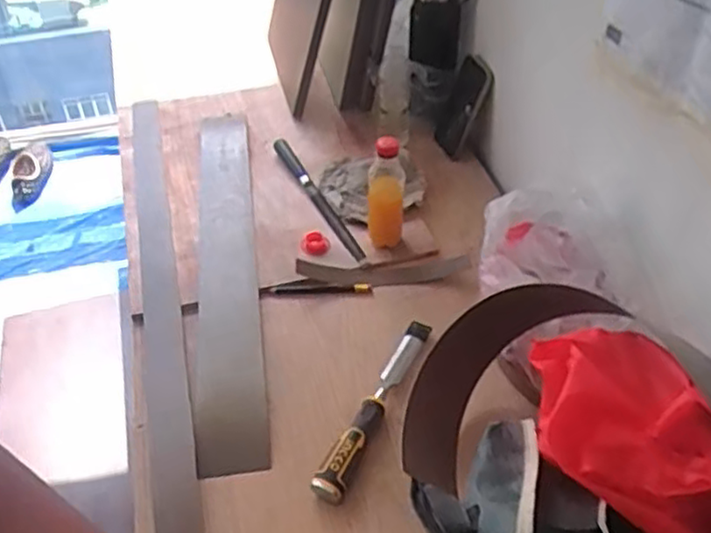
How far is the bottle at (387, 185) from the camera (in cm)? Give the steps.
Edge pixels: (387, 135), (383, 248)
Real span: about 16.1 cm
Span in the image = sqrt((387 - 383)^2 + (248 - 135)^2) = 113 px
Focal length: about 700 px
Depth = focal length * real span / span in the image = 700 * 16.1 / 113 = 99.7 cm
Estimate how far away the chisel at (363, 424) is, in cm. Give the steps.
Edge pixels: (417, 321), (321, 499)
Real span: about 24.2 cm
Span in the image = sqrt((417 - 321)^2 + (499 - 321)^2) = 202 px
Depth = focal length * real span / span in the image = 700 * 24.2 / 202 = 83.9 cm
